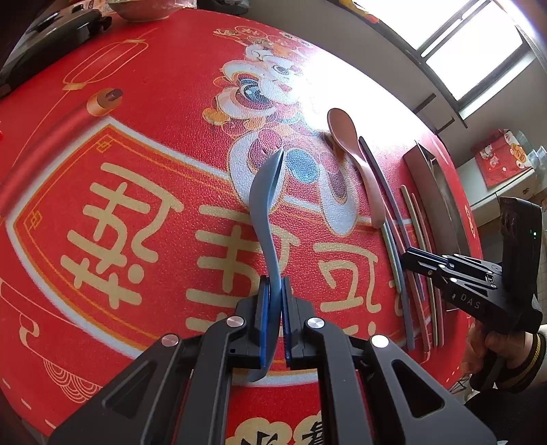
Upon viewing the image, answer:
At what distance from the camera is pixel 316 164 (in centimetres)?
19.2

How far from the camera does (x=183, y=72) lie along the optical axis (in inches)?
6.85

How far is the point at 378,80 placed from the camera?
1009 mm

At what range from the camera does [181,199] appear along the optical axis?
0.13 m

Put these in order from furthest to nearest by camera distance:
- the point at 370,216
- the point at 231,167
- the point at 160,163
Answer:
the point at 370,216, the point at 231,167, the point at 160,163

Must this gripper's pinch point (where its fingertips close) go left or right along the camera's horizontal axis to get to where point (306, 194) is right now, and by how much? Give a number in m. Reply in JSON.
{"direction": "right", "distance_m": 0.029}

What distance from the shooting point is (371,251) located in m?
0.18

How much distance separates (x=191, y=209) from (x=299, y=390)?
0.14m

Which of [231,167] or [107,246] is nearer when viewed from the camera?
[107,246]

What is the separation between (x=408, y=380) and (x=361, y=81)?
57.7 centimetres

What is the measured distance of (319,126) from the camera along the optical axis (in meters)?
0.22

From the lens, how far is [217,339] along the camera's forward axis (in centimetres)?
6.8

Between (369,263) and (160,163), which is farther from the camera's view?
(369,263)

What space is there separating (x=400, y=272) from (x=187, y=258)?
19.3 centimetres

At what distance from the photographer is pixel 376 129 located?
29.8 cm

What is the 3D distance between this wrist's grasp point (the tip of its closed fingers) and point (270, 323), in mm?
31

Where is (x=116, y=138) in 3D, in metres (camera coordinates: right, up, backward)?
(-0.121, 0.070, -0.120)

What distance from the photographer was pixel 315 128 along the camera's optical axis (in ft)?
0.71

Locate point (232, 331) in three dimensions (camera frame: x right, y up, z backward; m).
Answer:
(-0.015, -0.040, -0.073)

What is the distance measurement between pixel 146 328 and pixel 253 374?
0.07 meters

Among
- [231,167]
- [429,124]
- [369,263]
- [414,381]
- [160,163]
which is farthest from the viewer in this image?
[429,124]

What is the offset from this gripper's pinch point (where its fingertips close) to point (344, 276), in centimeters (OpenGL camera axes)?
(5.7, -0.3, -2.7)

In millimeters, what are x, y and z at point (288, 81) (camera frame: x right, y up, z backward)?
(23, 204, -243)

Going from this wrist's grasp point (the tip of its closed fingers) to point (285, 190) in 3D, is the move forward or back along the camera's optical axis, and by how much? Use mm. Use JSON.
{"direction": "forward", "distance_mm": 34}

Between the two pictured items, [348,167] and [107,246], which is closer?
[107,246]

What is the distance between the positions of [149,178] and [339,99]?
30.7 cm

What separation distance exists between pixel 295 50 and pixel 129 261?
1.525 feet
